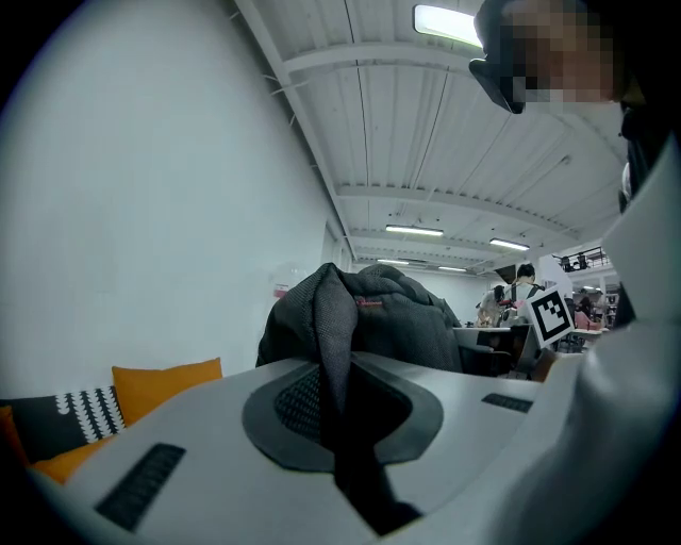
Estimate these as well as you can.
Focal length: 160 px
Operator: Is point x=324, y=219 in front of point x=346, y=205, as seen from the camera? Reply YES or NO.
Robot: YES.
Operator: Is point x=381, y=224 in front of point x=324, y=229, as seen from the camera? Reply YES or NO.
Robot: NO.
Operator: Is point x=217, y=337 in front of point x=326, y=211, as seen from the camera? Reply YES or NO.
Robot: YES.
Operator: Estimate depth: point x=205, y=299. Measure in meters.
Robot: 0.65m.
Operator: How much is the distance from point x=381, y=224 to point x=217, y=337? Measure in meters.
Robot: 3.14m.
